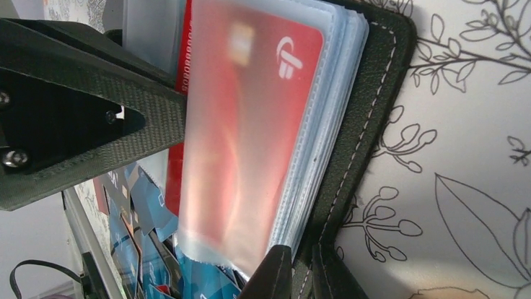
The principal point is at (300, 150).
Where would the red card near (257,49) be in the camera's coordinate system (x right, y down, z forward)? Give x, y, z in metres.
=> -0.012, -0.028, 0.088
